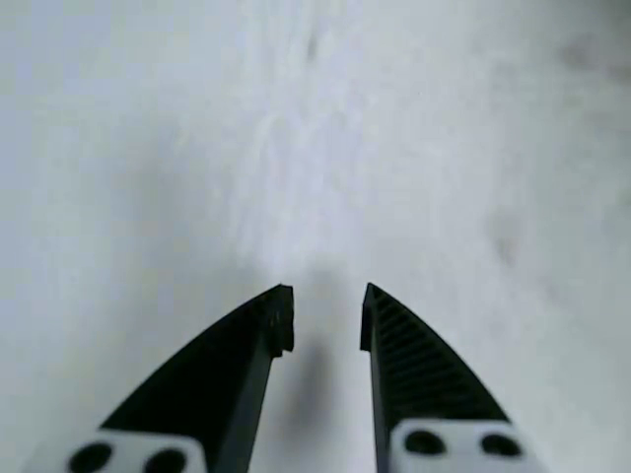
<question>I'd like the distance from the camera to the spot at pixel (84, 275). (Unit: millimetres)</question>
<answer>180mm</answer>
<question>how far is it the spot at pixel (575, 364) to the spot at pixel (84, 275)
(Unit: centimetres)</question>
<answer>17.7cm</answer>
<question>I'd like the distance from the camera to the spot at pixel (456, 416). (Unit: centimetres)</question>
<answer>8.1cm</answer>
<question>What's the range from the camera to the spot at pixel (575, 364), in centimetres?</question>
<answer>13.0cm</answer>
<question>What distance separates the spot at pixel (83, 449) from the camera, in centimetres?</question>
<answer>7.3cm</answer>
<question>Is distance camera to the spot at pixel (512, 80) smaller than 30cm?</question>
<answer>Yes</answer>
